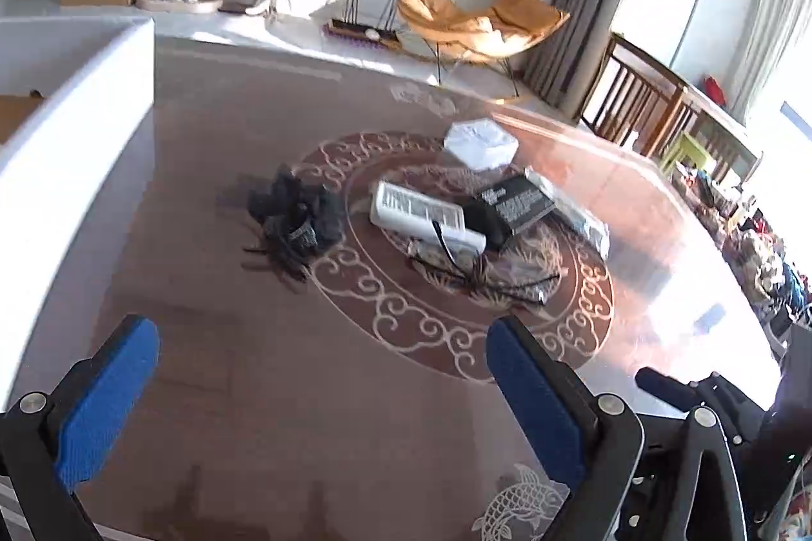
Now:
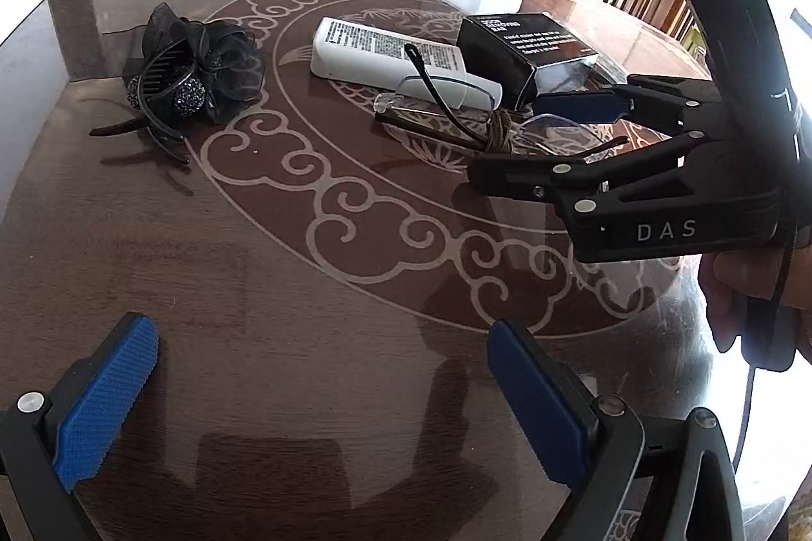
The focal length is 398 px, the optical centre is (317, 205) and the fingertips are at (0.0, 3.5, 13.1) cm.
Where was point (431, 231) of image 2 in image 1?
[435, 326]
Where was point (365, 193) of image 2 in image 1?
[402, 303]
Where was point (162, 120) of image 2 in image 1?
[296, 253]
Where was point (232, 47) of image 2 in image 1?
[329, 206]
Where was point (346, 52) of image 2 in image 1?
[394, 214]
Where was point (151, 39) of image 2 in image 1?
[281, 194]
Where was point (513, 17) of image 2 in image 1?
[502, 185]
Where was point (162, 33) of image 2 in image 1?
[288, 192]
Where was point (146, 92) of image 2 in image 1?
[285, 233]
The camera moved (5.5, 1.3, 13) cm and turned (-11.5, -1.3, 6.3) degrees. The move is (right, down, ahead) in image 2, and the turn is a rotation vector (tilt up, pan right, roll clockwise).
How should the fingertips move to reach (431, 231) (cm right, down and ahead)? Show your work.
In image 1: (435, 326)
Lens distortion: too large to triangulate
Depth ≈ 15.2 cm
Right of the camera = (x - centre x) * depth / focal length = (431 - 317) * 15.2 / 398 = 4.4 cm
Down from the camera = (y - centre y) * depth / focal length = (231 - 205) * 15.2 / 398 = 1.0 cm
Offset = (right, down, depth) - fingertips = (4.4, 1.0, 15.2) - (0.0, 3.5, 13.1) = (4.4, -2.5, 2.1) cm
Between the fingers? no
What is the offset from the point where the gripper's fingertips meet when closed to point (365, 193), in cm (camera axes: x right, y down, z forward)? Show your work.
In image 1: (402, 303)
Lens distortion: too large to triangulate
Depth ≈ 16.0 cm
Right of the camera = (x - centre x) * depth / focal length = (365 - 317) * 16.0 / 398 = 1.9 cm
Down from the camera = (y - centre y) * depth / focal length = (193 - 205) * 16.0 / 398 = -0.5 cm
Offset = (right, down, depth) - fingertips = (1.9, -0.5, 16.0) - (0.0, 3.5, 13.1) = (1.9, -4.0, 2.9) cm
Between the fingers? no
